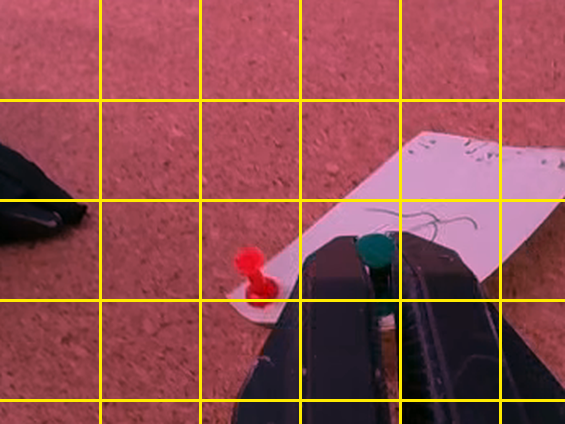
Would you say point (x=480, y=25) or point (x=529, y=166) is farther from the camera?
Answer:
point (x=480, y=25)
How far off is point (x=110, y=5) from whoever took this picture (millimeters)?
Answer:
274 mm
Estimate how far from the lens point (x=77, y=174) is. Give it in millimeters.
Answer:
187 mm
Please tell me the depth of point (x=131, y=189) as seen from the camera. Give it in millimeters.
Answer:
179 mm
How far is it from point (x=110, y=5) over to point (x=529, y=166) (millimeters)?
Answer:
196 mm
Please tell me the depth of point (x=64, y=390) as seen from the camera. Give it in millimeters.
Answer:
133 mm
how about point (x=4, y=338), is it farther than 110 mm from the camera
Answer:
yes
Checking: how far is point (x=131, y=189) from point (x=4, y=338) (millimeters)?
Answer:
52 mm
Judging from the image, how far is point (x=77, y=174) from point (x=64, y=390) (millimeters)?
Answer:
73 mm
